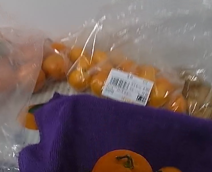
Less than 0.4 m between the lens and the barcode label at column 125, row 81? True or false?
True.

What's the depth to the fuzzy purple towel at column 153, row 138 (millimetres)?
172 mm.

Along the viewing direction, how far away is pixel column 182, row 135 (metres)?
0.176 m.

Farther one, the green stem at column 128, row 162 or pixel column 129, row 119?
Pixel column 129, row 119.

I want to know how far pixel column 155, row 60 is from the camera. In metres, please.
0.249 m.

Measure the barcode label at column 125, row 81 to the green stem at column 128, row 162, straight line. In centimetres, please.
13.3 cm.

